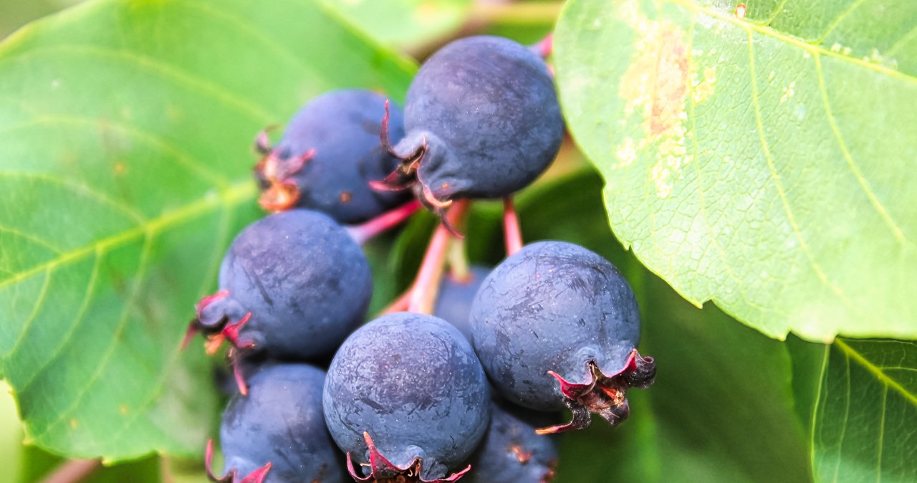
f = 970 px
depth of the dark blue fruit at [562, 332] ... 5.5 cm.
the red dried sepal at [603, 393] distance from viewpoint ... 5.7 cm.
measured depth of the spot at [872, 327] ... 5.3 cm.
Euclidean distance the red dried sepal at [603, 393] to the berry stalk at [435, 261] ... 1.8 cm.
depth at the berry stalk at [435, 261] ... 6.9 cm.
